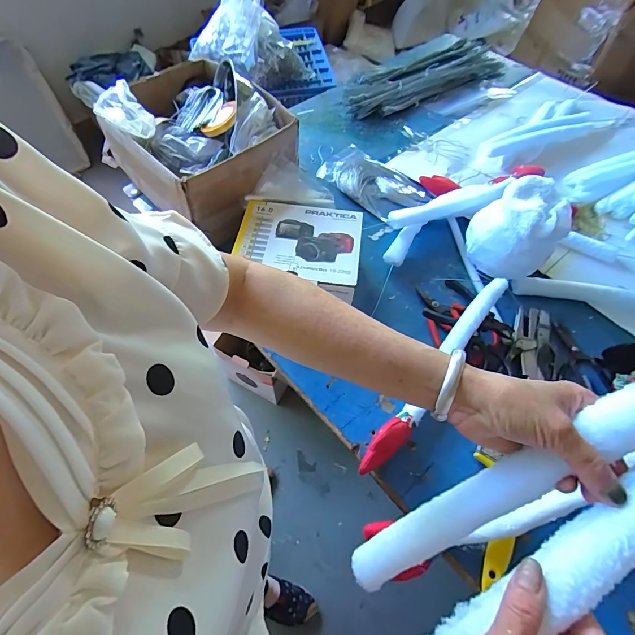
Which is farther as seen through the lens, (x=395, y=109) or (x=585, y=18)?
(x=585, y=18)

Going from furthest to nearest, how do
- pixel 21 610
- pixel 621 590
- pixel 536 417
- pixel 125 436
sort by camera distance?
pixel 621 590 → pixel 536 417 → pixel 125 436 → pixel 21 610

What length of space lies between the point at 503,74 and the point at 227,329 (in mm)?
1314

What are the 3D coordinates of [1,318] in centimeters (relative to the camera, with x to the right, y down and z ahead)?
(-13.8, 0.0, 15.8)

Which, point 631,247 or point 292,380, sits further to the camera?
point 631,247

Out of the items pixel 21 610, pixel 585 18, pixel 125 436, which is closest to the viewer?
pixel 21 610

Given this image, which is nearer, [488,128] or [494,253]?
[494,253]

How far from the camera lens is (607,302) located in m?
0.73

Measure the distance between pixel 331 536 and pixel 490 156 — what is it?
3.779 ft

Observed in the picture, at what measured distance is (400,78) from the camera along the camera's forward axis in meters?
1.11

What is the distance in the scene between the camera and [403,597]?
1.10 m

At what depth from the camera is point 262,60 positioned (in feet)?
3.82

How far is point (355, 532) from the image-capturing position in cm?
118.4

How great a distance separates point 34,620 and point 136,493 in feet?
0.18

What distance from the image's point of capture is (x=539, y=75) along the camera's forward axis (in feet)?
3.82

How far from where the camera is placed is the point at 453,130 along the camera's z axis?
1021 mm

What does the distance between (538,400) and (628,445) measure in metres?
0.06

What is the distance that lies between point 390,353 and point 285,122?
2.029ft

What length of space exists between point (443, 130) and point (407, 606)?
4.258 feet

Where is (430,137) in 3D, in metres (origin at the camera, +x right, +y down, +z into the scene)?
(0.299, -0.479, 0.997)

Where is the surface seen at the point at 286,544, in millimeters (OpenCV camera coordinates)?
(-96, 682, 1162)

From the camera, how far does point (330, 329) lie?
31.6cm

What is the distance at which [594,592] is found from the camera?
243mm
